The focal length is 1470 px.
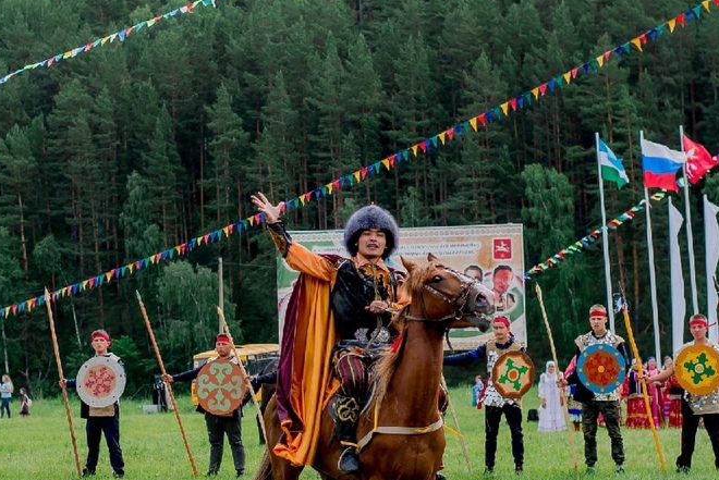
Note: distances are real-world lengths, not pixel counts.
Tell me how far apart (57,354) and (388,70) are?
54146 mm

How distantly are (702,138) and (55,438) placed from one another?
45.8 meters

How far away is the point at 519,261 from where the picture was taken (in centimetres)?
3764

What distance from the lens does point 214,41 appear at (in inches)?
3047

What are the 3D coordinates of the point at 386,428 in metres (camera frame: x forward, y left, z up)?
(8.87, -0.16, -1.14)

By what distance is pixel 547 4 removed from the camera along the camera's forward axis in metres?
72.9

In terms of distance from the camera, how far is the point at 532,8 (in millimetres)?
69935

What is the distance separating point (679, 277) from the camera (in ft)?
101

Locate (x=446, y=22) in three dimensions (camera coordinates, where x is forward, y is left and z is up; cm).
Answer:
(7128, -421, 1055)

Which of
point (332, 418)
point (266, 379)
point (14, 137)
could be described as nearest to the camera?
point (332, 418)

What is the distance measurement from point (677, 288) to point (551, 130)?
126 ft

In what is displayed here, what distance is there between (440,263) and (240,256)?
6395 cm

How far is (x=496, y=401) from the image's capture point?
17.7 metres

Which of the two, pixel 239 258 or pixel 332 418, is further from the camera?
pixel 239 258

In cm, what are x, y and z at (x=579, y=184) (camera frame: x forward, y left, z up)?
(6863, -1032, 262)

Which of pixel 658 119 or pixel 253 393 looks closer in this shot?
pixel 253 393

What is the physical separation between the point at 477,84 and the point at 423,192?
23.5ft

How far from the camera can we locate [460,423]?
99.1 feet

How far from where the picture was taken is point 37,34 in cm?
8022

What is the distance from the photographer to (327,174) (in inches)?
2741

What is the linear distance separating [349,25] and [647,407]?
5994 cm

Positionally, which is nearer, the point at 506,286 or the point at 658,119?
the point at 506,286

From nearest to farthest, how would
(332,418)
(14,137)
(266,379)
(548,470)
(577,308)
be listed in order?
(332,418) → (266,379) → (548,470) → (577,308) → (14,137)
